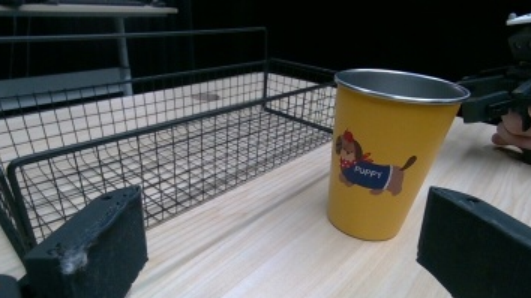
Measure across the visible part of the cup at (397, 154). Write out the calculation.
True size: about 12.7 cm
Opposite edges: (393, 236), (403, 73)
Size in pixels = sqrt((403 - 393)^2 + (236 - 73)^2) = 163 px
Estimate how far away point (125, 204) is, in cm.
8.0
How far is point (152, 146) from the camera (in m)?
0.373
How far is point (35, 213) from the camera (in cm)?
24.8
